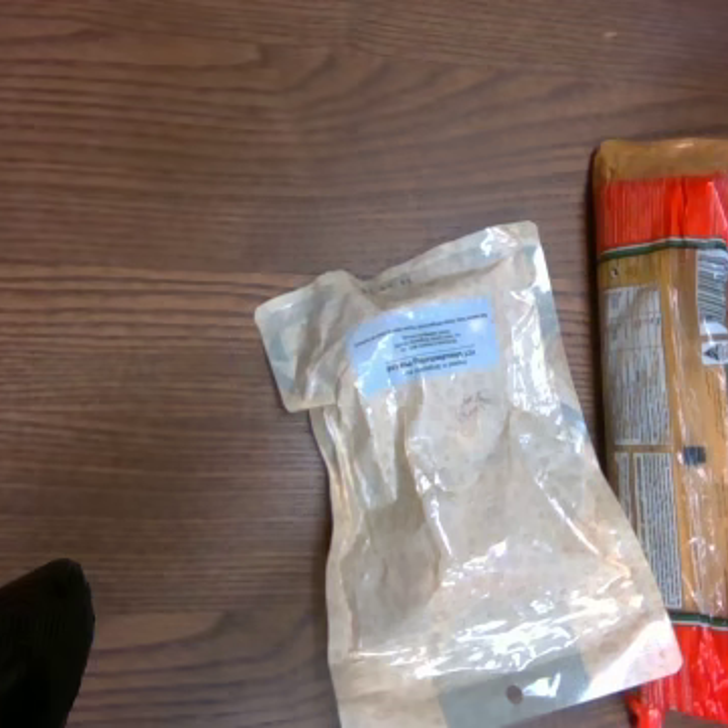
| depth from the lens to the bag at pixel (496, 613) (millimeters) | 297 |
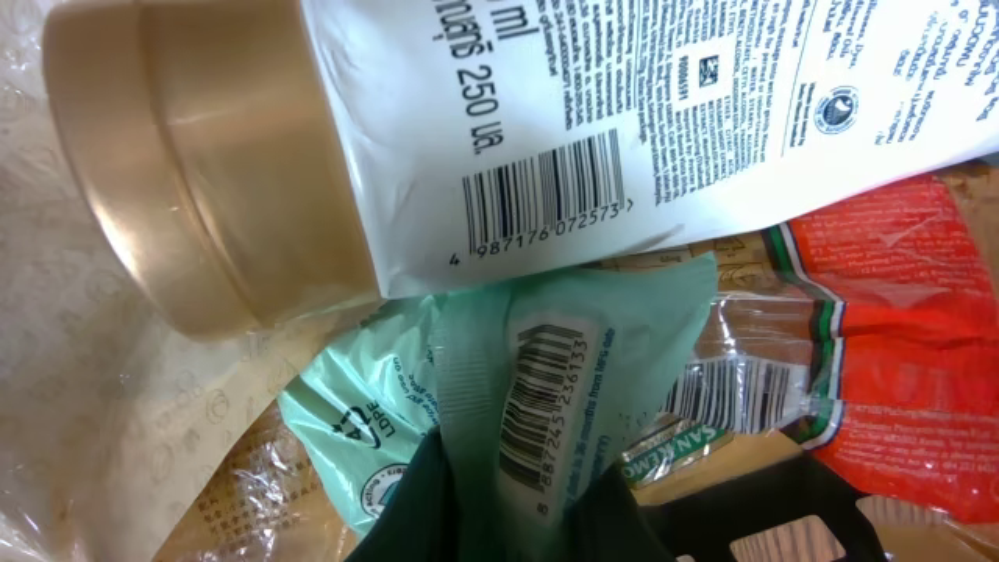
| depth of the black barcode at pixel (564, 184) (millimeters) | 72 |
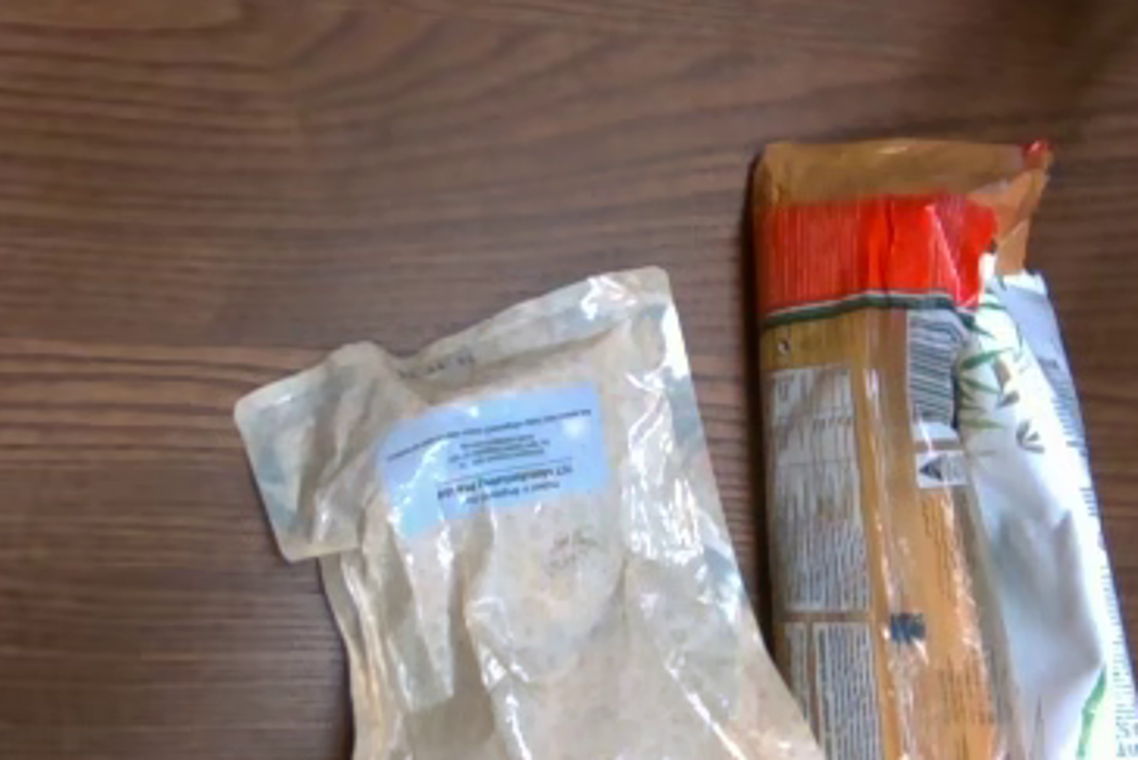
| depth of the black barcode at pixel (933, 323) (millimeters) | 312 |
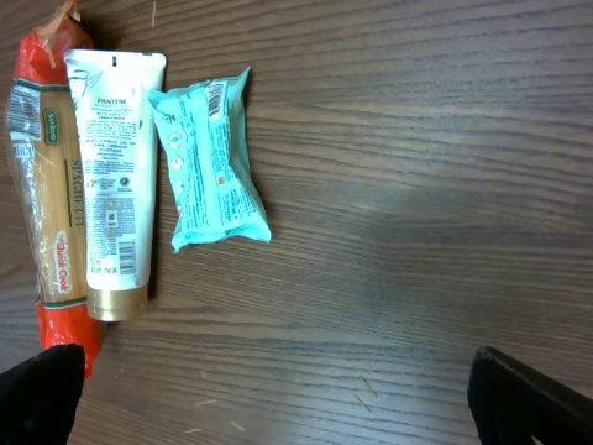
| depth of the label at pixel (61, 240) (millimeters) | 322 |
